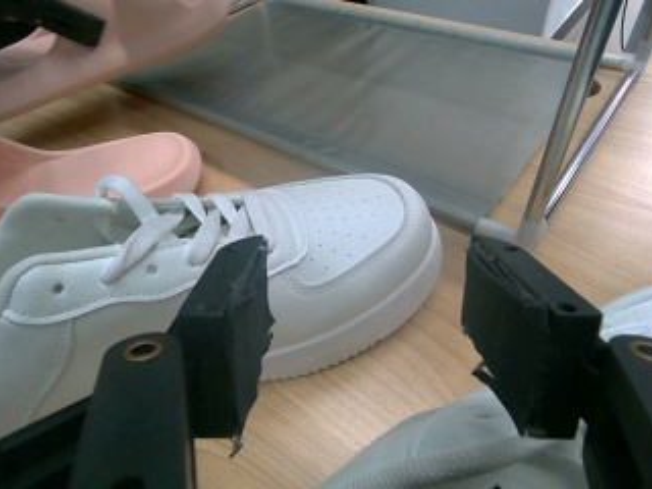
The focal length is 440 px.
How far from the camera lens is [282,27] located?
1.734 ft

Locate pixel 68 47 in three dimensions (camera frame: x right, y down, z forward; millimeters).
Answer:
(-201, -154, 345)

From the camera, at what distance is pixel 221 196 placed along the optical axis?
20.9cm

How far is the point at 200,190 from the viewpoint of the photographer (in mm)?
338

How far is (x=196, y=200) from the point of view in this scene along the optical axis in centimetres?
20.1

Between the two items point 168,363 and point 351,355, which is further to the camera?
point 351,355

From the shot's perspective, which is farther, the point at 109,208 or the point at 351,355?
the point at 351,355

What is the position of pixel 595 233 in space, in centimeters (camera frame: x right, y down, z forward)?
(16.7, -0.7, 27.2)

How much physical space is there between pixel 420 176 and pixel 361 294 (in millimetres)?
145

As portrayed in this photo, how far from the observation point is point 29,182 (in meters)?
0.32

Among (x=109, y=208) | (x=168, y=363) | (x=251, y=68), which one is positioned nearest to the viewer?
(x=168, y=363)

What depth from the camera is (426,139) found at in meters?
0.35

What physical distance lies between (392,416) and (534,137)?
0.24 metres

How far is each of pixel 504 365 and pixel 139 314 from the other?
0.13 metres

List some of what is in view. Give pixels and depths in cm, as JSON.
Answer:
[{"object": "rack leg", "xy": [563, 123], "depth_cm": 20.1}]

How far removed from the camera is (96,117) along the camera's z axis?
432 mm

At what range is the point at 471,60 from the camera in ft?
1.41

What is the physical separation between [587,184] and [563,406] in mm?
275
